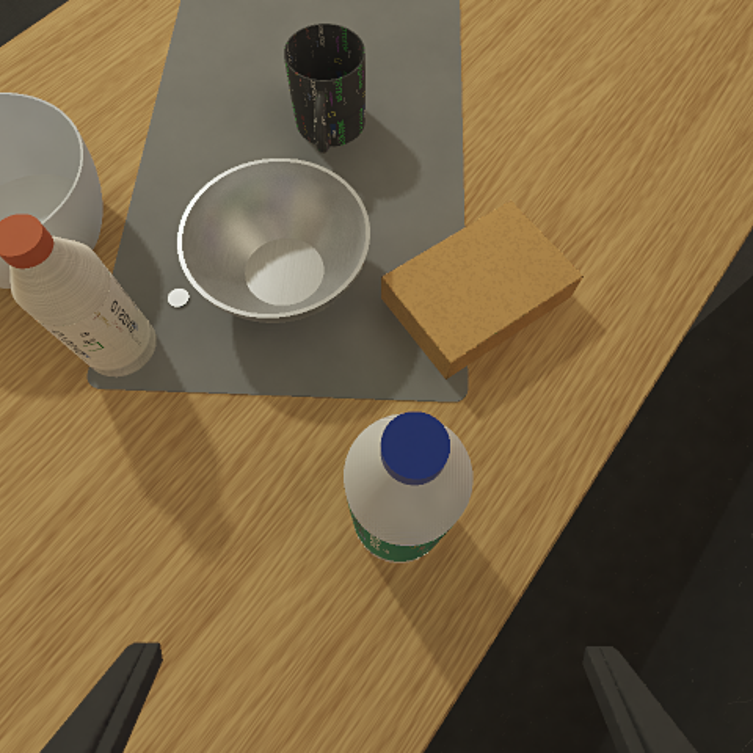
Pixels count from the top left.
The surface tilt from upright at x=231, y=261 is 47 deg.
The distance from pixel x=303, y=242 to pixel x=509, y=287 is 18 cm.
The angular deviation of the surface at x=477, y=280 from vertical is 90 deg.
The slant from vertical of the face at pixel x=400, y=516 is 28 deg.
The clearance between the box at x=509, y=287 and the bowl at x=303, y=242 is 2 cm.
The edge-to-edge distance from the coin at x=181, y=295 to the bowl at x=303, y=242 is 4 cm.
